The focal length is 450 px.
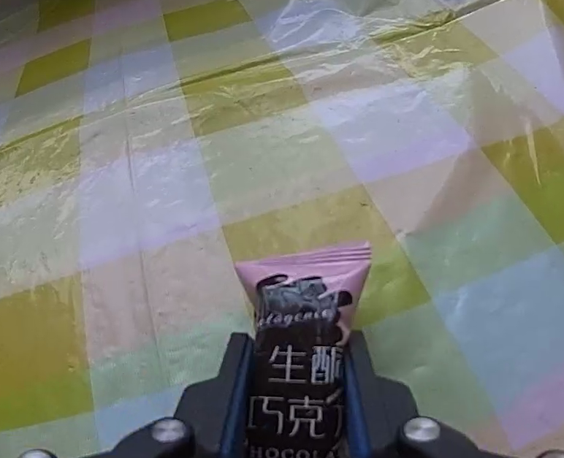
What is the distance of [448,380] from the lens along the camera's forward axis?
11.9 centimetres

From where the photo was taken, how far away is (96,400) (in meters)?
0.124

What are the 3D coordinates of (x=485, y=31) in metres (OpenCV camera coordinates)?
(0.117, -0.116, 0.224)

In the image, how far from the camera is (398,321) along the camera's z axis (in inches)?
5.24

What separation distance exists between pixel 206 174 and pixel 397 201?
0.251 feet

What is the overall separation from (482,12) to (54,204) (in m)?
0.258

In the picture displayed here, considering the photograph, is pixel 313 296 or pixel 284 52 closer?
pixel 313 296

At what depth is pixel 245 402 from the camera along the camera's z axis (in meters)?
0.096

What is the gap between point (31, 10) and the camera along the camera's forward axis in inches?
13.14

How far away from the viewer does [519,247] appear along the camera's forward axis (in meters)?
0.145

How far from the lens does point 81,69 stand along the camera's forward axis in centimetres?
25.8

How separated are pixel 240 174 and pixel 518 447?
5.50 inches

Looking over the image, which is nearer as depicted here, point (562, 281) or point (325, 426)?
point (325, 426)

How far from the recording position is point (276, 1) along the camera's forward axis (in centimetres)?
28.3

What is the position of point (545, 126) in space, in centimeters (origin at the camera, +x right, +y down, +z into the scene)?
(12.2, -4.8, 17.9)

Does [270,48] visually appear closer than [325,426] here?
No

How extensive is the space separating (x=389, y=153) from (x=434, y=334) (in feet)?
0.266

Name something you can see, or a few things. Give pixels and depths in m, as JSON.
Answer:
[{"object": "checked tablecloth", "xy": [365, 107], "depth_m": 0.201}]
